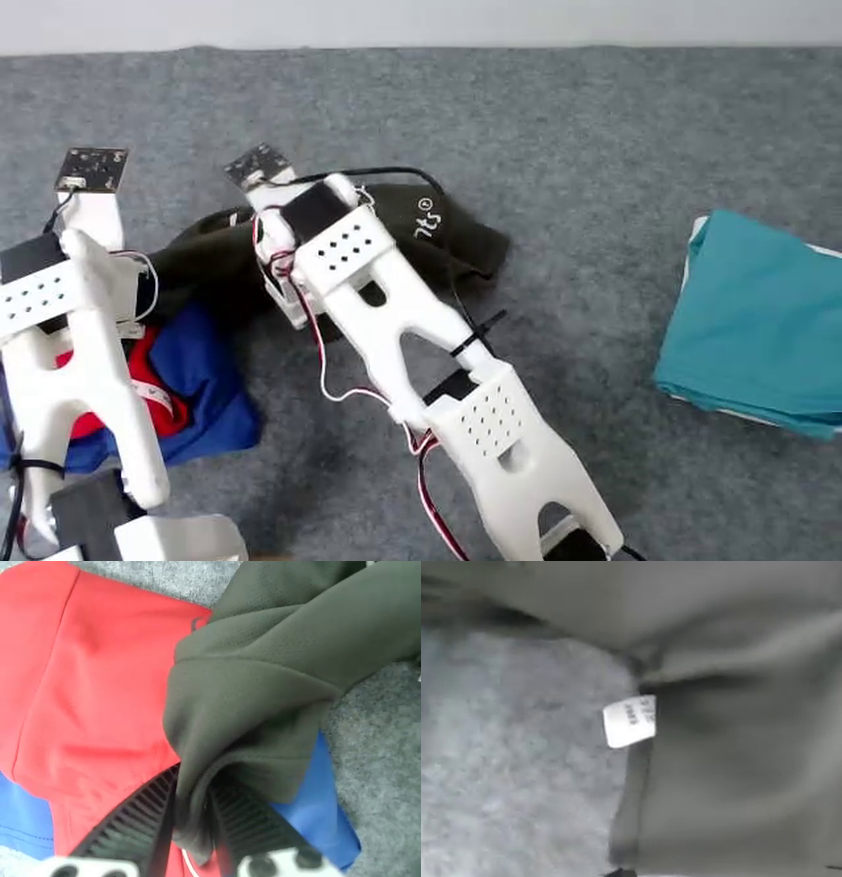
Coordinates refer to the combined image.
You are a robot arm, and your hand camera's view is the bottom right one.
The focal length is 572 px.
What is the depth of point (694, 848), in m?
0.16
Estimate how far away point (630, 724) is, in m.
0.15
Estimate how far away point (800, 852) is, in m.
0.16
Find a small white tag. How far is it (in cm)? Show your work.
Location: (630, 721)
Edges: (605, 725), (655, 718)
Span in the image = √((655 − 605)² + (725 − 718)²) = 50 px
True span ≈ 1.3 cm
Depth = focal length × true span ÷ span in the image = 572 × 1.3 ÷ 50 = 14.9 cm
